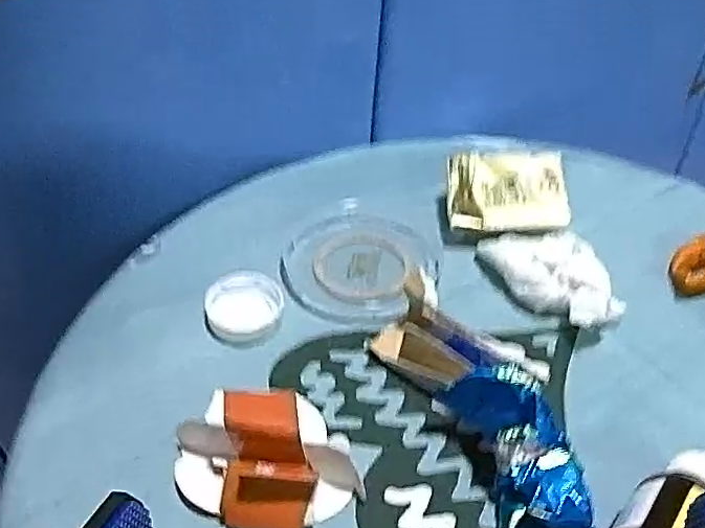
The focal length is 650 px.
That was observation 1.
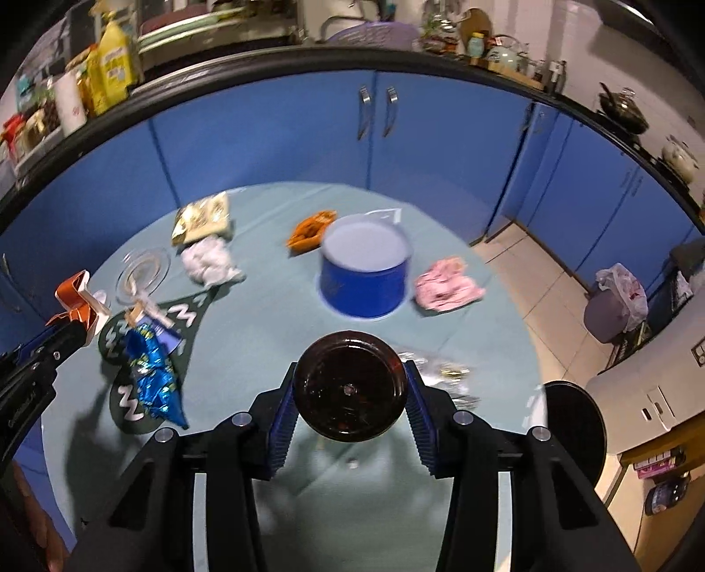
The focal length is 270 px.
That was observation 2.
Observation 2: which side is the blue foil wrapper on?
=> left
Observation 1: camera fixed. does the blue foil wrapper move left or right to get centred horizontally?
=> left
